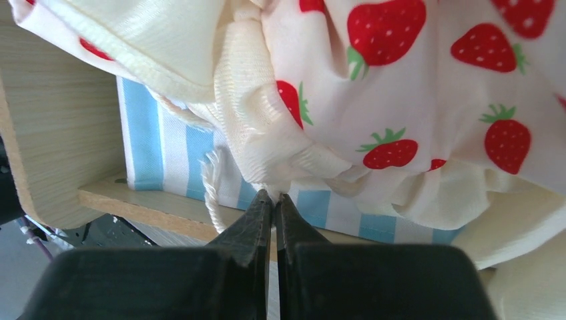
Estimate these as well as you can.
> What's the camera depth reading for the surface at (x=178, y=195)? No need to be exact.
20 cm
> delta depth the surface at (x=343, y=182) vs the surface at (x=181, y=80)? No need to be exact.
3 cm
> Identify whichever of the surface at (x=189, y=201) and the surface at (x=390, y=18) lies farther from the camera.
the surface at (x=189, y=201)
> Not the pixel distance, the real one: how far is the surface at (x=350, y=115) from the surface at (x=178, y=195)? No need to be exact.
16 cm
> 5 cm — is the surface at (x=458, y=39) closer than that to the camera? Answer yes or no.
no
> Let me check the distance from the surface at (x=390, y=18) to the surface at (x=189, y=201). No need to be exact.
17 cm
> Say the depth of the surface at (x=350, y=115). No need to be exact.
8 cm
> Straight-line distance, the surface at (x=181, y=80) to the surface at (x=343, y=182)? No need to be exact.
7 cm
